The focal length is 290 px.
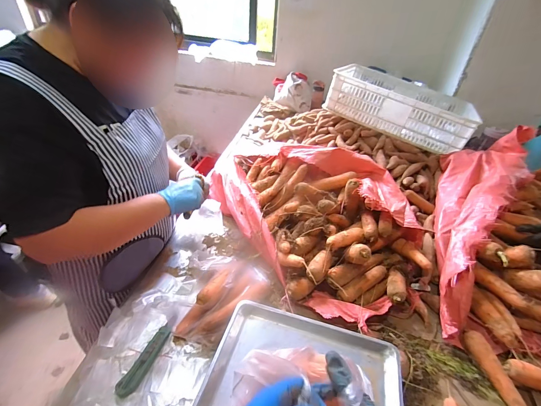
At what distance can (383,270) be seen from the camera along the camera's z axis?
2.566 ft

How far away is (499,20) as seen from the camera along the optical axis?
130.8 centimetres

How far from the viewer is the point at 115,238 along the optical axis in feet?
1.902

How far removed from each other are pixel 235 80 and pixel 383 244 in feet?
5.339

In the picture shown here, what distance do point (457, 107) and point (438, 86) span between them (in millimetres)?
301

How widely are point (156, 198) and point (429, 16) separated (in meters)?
1.736

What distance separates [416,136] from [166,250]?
1040mm

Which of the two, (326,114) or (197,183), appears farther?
(326,114)

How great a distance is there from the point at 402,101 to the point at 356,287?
31.09 inches

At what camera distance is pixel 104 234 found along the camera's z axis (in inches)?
22.06

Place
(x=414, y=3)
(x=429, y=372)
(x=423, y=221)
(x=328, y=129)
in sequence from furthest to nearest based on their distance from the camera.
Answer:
(x=414, y=3) > (x=328, y=129) > (x=423, y=221) > (x=429, y=372)

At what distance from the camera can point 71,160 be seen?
1.819ft

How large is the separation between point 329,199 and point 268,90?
4.364 feet

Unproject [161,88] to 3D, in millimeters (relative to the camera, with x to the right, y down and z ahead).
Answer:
(-272, -289, 727)

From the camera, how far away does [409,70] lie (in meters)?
1.648

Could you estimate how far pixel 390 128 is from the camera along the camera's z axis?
1180 millimetres

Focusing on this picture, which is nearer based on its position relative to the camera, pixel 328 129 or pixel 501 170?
pixel 501 170

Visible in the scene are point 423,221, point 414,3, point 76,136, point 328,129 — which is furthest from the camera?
point 414,3

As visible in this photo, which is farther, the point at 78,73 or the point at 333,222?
the point at 333,222

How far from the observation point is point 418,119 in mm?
1117

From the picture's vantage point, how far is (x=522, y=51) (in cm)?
130.6

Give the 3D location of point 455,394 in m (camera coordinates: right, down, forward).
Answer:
(0.392, 0.404, 0.596)

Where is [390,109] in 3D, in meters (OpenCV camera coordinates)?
(0.491, -0.383, 1.142)
